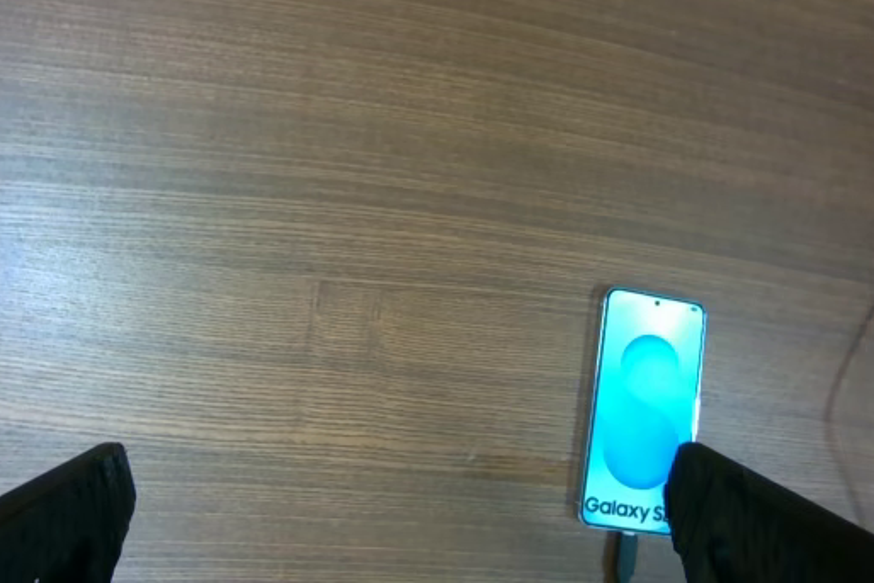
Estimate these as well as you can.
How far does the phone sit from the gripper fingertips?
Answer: approximately 29.3cm
